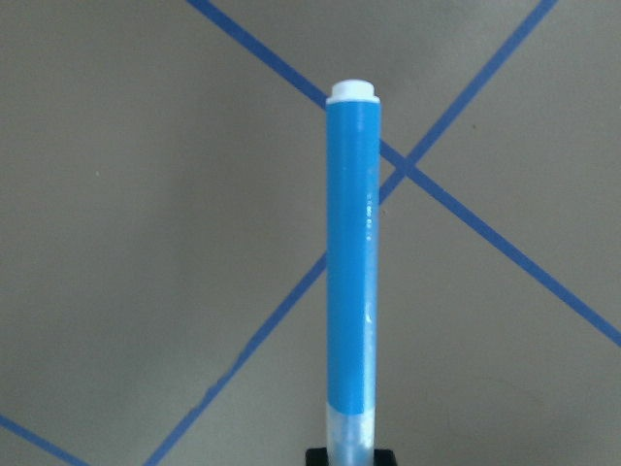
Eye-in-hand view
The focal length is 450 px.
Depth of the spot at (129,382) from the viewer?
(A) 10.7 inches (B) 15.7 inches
(B) 15.7 inches
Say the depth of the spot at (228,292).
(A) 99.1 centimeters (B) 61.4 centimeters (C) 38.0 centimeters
(C) 38.0 centimeters
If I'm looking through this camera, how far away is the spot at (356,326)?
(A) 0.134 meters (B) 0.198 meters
(A) 0.134 meters
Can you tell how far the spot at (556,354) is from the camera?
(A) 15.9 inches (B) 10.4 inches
(A) 15.9 inches
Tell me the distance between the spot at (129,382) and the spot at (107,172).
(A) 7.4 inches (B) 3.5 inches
(A) 7.4 inches
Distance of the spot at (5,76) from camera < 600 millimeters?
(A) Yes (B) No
(A) Yes
